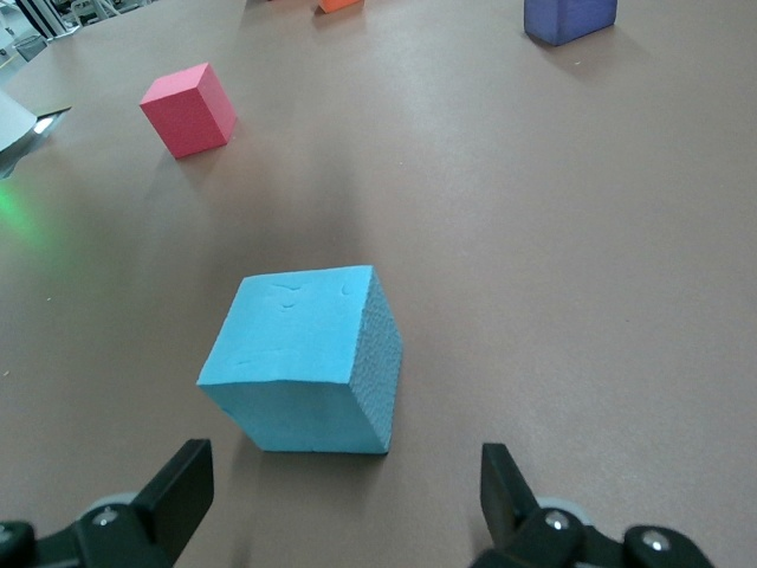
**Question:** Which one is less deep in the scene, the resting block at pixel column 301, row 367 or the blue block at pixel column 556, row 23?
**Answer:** The resting block

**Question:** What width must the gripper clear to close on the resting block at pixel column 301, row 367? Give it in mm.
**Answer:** Around 87 mm

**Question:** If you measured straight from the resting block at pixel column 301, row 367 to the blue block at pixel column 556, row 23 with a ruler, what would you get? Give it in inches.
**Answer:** Around 15.3 in

